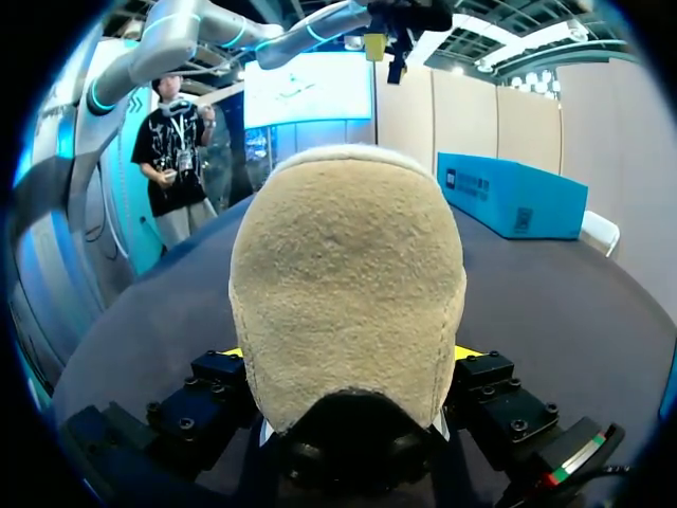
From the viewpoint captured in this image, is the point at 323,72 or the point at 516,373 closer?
the point at 516,373

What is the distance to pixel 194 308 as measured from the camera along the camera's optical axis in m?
0.19

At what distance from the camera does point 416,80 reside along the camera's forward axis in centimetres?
155.3

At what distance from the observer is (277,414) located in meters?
0.05

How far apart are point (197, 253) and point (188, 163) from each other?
1.04 metres

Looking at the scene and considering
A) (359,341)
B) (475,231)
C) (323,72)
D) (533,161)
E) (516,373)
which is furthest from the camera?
(533,161)

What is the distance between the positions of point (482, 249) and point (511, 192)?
0.419ft

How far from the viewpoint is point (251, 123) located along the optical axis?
1.42m

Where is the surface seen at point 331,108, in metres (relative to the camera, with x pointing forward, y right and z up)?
(1.453, -0.173, 1.193)

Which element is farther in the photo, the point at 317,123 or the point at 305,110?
the point at 317,123

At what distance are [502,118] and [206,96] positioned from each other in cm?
334.9

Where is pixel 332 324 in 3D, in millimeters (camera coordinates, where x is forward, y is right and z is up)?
(54, -5, -16)

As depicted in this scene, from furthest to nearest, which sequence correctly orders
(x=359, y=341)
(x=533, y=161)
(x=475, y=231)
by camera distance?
(x=533, y=161) > (x=475, y=231) > (x=359, y=341)

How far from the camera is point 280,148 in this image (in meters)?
1.92

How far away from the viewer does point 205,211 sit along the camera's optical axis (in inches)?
44.81

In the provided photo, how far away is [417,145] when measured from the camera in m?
1.85

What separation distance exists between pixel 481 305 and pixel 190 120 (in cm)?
150.3

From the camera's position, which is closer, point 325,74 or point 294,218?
point 294,218

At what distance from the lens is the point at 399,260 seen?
0.06m

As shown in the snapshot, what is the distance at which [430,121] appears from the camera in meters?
1.78

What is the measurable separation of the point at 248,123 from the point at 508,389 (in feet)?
6.61

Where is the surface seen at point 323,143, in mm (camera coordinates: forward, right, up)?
(1804, -275, 1054)

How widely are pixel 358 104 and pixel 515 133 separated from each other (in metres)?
1.82
